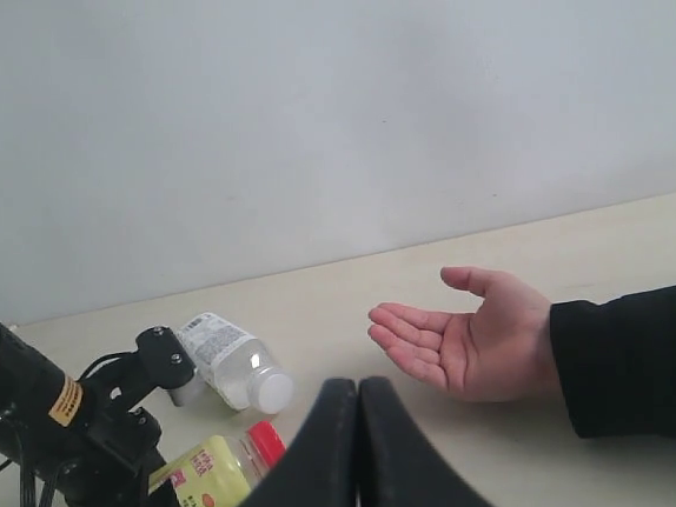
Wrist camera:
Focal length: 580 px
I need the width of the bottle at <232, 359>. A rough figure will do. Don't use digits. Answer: Sixty millimetres
